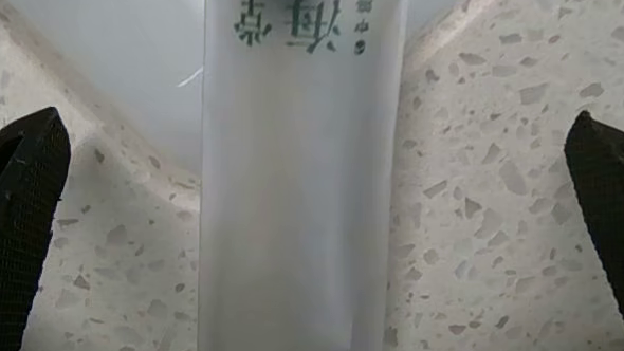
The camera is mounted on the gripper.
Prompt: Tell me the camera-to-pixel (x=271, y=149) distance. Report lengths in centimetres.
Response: About 12.2 centimetres

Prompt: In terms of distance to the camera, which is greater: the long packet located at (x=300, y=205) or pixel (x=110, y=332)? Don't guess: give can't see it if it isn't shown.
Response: Pixel (x=110, y=332)

